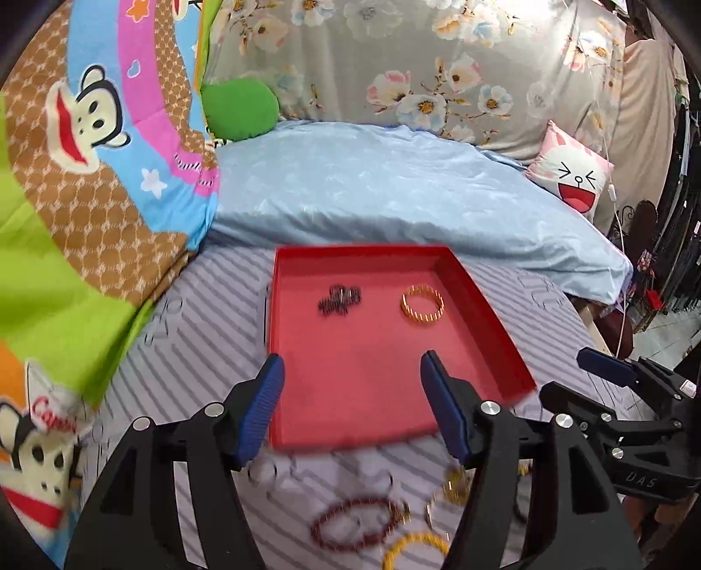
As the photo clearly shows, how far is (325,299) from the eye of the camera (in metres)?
0.323

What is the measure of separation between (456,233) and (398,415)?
0.346 m

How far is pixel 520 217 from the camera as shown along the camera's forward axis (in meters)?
0.554

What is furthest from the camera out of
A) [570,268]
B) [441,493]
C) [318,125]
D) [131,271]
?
[318,125]

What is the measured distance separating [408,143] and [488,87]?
19.50 inches

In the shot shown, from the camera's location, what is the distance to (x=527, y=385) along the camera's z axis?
0.689 ft

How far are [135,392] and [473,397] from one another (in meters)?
0.305

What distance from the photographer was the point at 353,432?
21.5 centimetres

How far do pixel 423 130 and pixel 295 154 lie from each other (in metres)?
0.690

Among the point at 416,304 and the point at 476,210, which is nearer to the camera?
the point at 416,304

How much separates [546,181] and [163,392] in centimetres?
132.3

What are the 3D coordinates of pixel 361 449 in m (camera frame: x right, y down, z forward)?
(0.009, 0.143, 0.204)

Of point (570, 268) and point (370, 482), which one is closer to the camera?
point (370, 482)

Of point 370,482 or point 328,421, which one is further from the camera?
point 328,421

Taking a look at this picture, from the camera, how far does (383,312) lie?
0.329 metres

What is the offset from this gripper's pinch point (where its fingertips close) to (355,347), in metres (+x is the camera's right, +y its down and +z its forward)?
(0.006, 0.032, 0.157)

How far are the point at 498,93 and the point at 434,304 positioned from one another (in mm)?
1117

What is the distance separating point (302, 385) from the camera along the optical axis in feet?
0.805

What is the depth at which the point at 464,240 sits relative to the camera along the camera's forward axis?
1.507ft

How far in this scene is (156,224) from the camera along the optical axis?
34.2 cm

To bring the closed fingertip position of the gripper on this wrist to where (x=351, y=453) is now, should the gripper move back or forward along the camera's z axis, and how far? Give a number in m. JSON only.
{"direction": "forward", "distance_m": 0.070}

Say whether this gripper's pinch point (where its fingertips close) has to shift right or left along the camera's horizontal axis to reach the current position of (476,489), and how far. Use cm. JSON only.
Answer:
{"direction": "right", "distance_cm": 3.0}

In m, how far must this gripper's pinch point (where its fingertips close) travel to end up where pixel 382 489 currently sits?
0.146

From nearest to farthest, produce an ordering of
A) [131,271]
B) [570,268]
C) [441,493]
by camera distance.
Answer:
[441,493] → [131,271] → [570,268]

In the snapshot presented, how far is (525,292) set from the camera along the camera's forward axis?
0.386 m

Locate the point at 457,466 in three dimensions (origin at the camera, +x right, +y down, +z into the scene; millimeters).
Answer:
(97, 165, 191)

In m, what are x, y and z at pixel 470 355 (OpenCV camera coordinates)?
(0.141, 0.083, 0.287)
